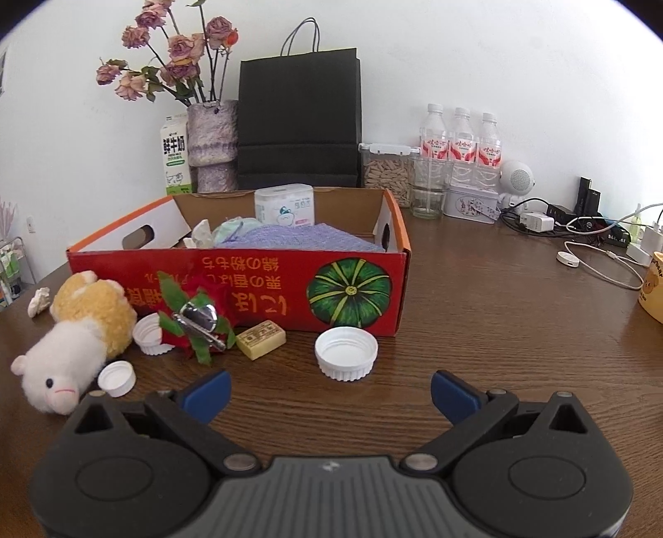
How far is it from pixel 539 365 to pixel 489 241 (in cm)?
28.7

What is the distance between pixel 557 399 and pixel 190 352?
21.8 cm

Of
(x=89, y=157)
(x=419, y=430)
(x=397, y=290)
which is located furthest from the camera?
(x=89, y=157)

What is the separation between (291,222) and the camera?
325mm

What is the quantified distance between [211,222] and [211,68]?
1.177 ft

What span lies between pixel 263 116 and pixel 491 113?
0.493 metres

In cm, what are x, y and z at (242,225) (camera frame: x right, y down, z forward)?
(-9.0, -7.4, 29.5)

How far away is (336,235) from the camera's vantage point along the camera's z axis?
320mm

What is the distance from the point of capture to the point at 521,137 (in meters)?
0.532

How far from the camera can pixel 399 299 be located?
0.700 feet

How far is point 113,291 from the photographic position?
191 mm

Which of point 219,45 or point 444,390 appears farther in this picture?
point 219,45

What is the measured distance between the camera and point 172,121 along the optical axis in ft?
1.896

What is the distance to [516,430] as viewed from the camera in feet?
0.246

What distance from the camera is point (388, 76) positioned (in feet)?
1.749

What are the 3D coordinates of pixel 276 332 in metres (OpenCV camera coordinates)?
(-0.040, 0.024, 0.219)

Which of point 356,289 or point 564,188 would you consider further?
point 564,188

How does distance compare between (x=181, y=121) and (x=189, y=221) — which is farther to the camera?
(x=181, y=121)

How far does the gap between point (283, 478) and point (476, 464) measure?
0.125 feet

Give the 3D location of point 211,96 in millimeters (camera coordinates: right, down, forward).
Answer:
(-255, -428, 511)

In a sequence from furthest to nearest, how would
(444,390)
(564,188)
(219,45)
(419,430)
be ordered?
(564,188)
(219,45)
(419,430)
(444,390)

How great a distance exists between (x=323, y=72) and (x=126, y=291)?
51.1cm

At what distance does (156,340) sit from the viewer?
201 mm
